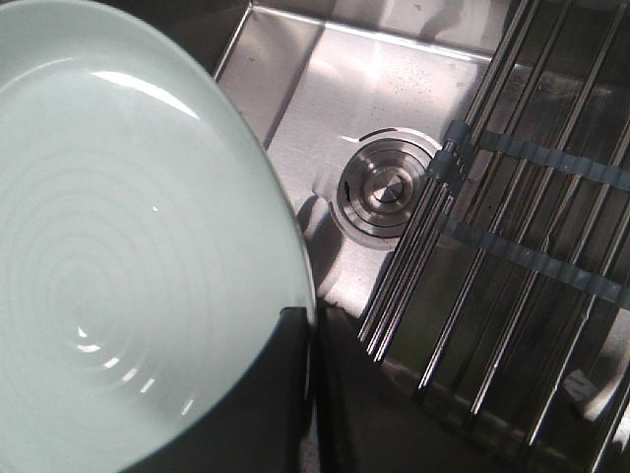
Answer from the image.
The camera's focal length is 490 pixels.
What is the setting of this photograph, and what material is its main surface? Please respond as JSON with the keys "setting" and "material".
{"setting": "sink", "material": "metal"}
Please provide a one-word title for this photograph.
Tableware
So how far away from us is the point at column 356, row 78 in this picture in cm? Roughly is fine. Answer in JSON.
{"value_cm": 56}
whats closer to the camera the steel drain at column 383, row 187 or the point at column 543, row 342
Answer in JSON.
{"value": "point at column 543, row 342"}
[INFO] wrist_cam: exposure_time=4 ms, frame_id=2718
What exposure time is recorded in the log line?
4 ms
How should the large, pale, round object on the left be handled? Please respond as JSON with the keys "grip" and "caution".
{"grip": "hold it firmly by the rim", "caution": "avoid knocking it against the metal, as it may chip or break"}
